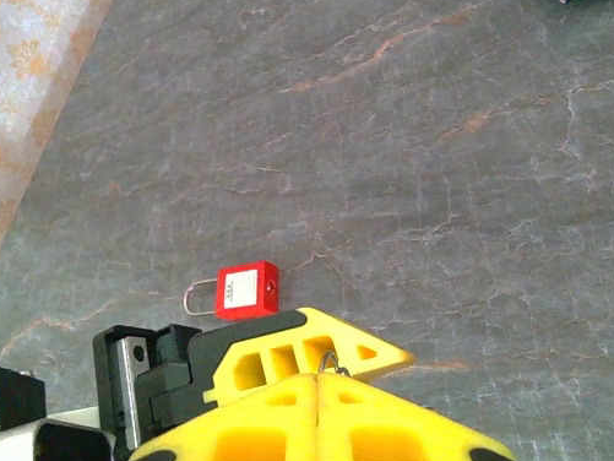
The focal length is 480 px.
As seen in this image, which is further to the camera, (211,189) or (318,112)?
(211,189)

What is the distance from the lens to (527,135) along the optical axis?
0.31 meters

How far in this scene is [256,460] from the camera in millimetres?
74

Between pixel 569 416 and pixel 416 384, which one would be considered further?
pixel 416 384

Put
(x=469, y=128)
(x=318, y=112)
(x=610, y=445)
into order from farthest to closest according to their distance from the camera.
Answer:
(x=318, y=112), (x=469, y=128), (x=610, y=445)

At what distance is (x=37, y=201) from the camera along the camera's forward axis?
1.925ft

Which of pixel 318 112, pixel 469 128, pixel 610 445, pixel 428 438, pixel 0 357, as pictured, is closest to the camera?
pixel 428 438

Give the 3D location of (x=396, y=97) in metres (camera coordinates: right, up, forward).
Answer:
(0.071, 0.106, 0.375)

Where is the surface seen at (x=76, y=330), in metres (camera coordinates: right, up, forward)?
(-0.224, -0.097, 0.473)

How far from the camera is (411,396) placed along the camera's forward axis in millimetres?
298

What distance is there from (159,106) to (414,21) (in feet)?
0.95

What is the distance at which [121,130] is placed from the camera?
547 millimetres

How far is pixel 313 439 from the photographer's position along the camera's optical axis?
6.7cm

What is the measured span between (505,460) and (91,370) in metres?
0.45

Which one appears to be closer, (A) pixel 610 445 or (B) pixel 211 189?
(A) pixel 610 445

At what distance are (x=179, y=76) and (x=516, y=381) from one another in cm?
44.6

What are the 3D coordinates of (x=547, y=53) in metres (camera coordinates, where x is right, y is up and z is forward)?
(0.168, 0.124, 0.325)

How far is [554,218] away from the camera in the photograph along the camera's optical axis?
0.948 ft

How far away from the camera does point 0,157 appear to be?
0.65 meters

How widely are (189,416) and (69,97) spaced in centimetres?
60.2

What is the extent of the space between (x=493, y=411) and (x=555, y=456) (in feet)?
0.12

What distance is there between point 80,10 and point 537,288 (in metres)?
0.74

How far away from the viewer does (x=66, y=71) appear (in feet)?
2.32
